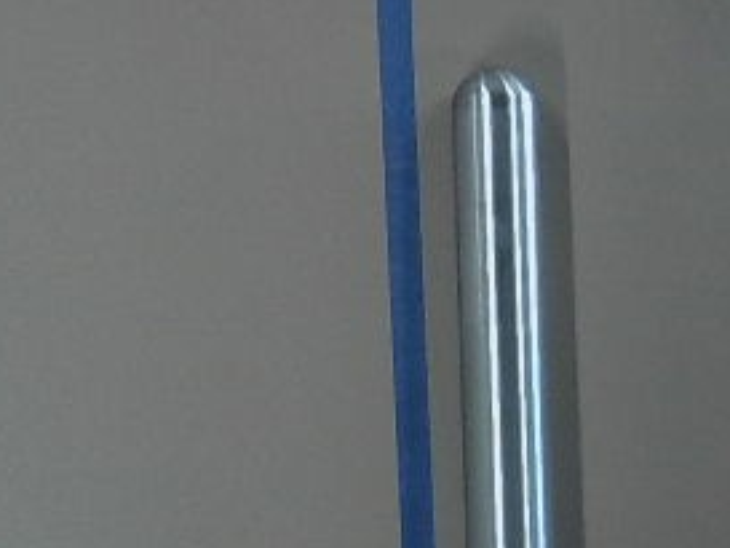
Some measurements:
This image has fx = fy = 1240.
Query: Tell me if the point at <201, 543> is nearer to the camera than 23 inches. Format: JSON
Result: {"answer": true}
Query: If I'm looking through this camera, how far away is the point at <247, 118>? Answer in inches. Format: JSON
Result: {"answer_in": 14}
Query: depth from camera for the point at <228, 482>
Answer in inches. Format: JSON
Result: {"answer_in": 14}
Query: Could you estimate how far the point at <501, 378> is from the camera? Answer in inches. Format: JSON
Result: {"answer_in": 14}
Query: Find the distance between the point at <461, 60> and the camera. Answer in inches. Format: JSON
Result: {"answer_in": 14}
